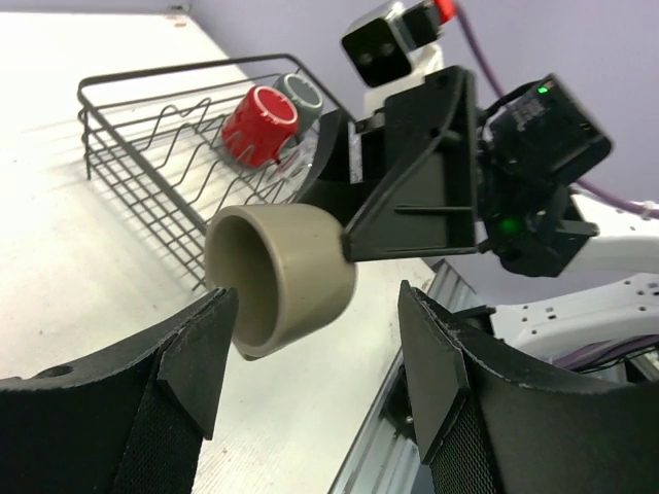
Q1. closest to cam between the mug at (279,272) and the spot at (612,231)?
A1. The mug at (279,272)

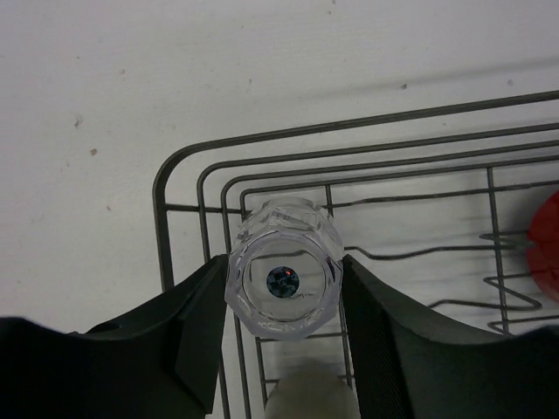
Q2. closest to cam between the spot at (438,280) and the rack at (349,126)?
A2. The rack at (349,126)

